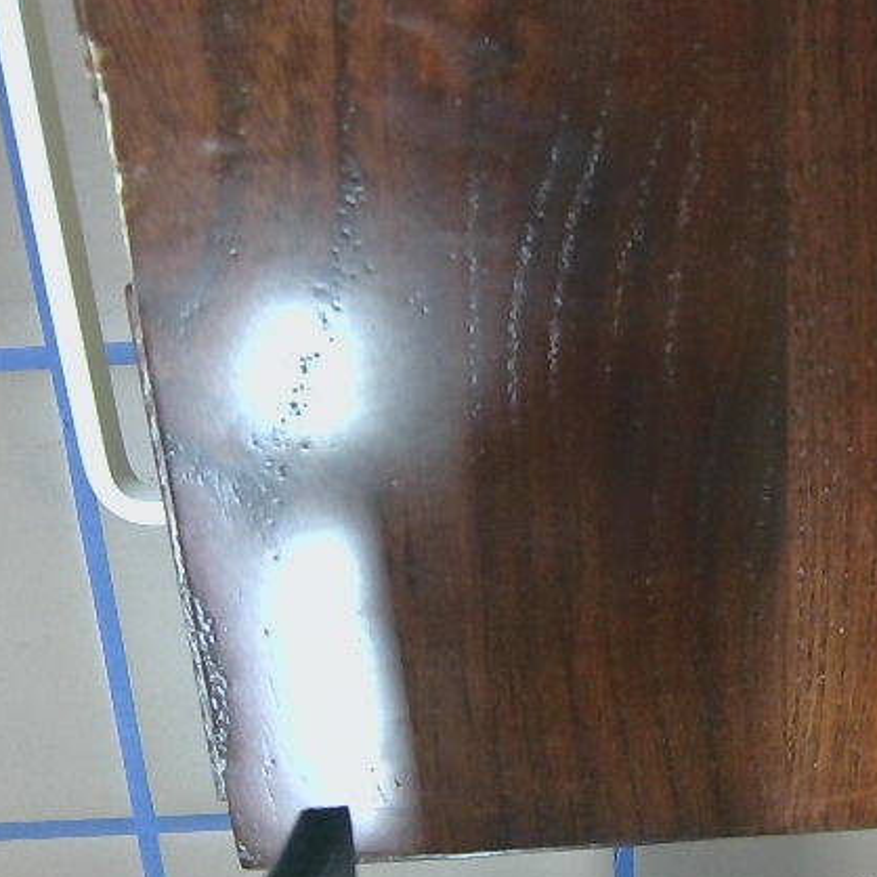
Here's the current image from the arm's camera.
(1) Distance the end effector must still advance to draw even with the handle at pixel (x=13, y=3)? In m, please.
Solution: roughly 0.106 meters
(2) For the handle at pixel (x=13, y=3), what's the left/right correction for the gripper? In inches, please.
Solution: left 6.1 inches
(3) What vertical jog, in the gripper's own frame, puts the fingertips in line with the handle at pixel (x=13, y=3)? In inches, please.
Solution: up 6.6 inches
